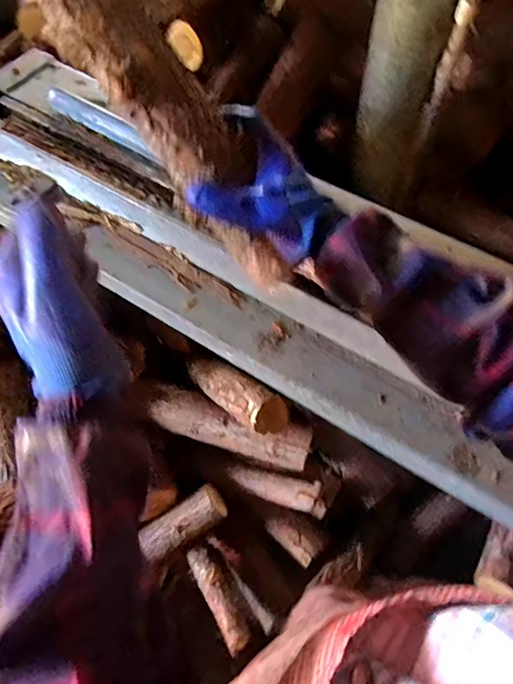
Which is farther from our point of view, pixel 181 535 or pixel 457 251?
pixel 181 535

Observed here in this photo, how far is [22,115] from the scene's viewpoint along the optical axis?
33.98 inches

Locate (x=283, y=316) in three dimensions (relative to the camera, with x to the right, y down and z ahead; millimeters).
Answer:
(37, -35, 642)

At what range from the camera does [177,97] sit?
0.371 metres

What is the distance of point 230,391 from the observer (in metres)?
1.033

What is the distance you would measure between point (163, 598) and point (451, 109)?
1.404 m

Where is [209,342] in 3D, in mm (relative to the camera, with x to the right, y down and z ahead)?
(-65, 0, 643)

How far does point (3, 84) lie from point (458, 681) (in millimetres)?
1106

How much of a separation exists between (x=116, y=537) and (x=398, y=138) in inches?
49.40

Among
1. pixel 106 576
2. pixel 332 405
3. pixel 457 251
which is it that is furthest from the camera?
pixel 106 576

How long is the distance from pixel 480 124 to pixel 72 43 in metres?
1.357

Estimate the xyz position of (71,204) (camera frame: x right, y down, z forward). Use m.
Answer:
(-0.297, -0.221, 0.745)

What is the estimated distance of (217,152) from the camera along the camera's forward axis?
15.68 inches

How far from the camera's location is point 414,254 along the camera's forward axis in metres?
0.374

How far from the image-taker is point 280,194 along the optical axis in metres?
0.398

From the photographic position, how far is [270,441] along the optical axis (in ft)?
3.620

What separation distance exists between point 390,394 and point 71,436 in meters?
0.429

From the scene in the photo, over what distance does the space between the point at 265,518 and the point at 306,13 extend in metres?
1.319

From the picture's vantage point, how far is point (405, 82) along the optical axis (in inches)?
43.41

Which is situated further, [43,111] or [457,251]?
[43,111]

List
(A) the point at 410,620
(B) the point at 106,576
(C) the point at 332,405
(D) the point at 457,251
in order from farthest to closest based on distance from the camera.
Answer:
1. (B) the point at 106,576
2. (D) the point at 457,251
3. (C) the point at 332,405
4. (A) the point at 410,620

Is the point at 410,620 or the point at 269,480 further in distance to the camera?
the point at 269,480

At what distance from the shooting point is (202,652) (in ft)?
3.594
